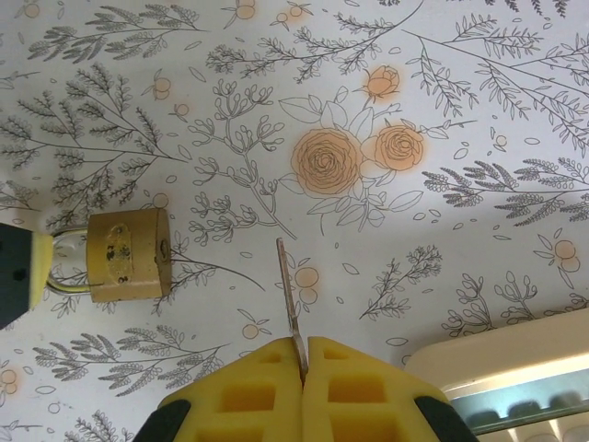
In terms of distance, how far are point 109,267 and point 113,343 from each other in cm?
4.7

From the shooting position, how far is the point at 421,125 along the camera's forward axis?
7.95 inches

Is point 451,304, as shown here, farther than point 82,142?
No

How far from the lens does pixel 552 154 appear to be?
19.6cm

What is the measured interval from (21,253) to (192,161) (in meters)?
0.093

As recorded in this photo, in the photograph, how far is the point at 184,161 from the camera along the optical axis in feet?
0.680

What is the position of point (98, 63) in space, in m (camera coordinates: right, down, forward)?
(-0.121, -0.095, 0.216)

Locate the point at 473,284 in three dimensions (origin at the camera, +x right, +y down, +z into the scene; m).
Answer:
(0.095, 0.034, 0.192)

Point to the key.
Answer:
(287,284)

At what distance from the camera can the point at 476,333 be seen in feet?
0.579

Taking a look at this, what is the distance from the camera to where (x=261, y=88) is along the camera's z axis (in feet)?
0.686

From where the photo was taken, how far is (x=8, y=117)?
216 mm

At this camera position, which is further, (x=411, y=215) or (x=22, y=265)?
(x=411, y=215)

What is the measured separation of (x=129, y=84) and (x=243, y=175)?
0.090 meters

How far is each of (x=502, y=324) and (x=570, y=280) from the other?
4.3cm

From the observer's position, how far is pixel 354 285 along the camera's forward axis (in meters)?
0.195

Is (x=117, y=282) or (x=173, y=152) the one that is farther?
(x=173, y=152)

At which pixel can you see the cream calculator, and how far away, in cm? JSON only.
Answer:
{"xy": [502, 355], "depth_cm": 16.5}

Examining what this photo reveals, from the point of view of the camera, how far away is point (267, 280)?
198 millimetres
